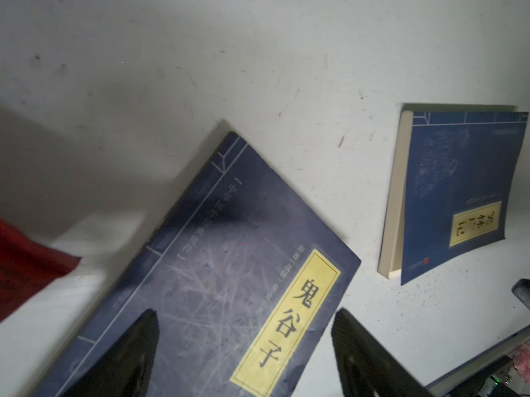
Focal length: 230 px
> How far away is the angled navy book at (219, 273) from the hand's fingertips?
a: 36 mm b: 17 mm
a
